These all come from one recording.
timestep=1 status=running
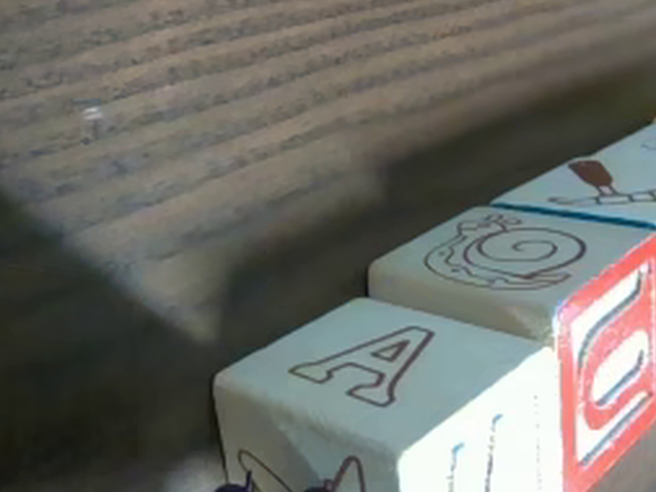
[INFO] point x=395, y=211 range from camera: 0.13 metres
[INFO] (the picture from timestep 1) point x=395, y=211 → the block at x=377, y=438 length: 0.05 metres
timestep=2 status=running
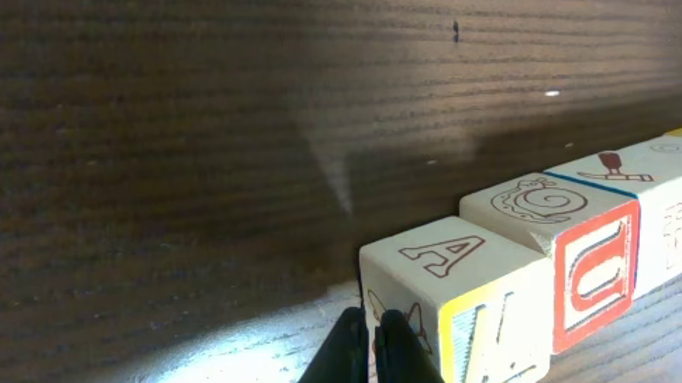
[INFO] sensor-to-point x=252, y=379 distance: 0.11 metres
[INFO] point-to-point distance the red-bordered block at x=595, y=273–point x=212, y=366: 0.09 metres
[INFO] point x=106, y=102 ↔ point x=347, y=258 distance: 0.06 metres
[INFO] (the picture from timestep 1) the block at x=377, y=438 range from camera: 0.09 metres
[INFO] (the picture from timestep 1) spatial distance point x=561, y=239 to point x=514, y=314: 0.02 metres
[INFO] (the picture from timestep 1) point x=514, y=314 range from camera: 0.11 metres
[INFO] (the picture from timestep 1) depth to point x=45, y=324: 0.09 metres
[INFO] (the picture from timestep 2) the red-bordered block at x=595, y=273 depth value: 0.10 metres
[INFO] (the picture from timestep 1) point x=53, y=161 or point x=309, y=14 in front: point x=53, y=161
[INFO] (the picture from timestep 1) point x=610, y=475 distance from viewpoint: 0.20 metres
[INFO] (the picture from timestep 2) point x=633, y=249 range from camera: 0.11 metres
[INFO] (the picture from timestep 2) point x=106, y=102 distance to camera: 0.08 metres
